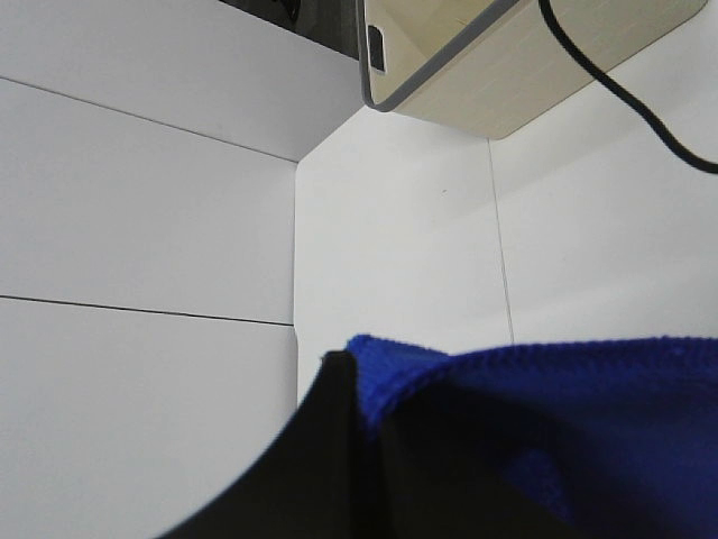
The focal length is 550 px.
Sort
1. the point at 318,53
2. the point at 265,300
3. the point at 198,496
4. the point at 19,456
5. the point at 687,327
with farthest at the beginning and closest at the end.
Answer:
the point at 318,53
the point at 265,300
the point at 198,496
the point at 19,456
the point at 687,327

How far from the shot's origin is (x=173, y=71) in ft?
3.908

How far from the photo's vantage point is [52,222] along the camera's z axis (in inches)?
38.56

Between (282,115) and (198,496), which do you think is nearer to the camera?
(198,496)

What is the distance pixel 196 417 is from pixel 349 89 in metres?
0.940

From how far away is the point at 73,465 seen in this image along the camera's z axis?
0.911 m

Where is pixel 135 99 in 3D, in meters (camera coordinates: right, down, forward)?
(-0.447, -0.294, 1.125)

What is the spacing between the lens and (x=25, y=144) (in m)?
0.978

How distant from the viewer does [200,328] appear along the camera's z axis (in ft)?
3.635

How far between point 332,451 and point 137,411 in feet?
3.378

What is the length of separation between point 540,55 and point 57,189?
83.6 cm

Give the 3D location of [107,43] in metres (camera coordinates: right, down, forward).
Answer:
(-0.495, -0.400, 1.108)

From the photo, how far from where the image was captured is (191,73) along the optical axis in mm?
1219

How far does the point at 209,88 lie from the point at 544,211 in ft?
2.745

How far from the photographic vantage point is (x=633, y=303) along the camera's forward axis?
59.4 centimetres

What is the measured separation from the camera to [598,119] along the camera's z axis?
667 mm

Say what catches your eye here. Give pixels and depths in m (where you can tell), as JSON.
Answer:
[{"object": "towel", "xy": [583, 383]}, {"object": "beige box", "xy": [505, 67], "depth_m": 0.629}]

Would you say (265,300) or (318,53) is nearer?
(265,300)
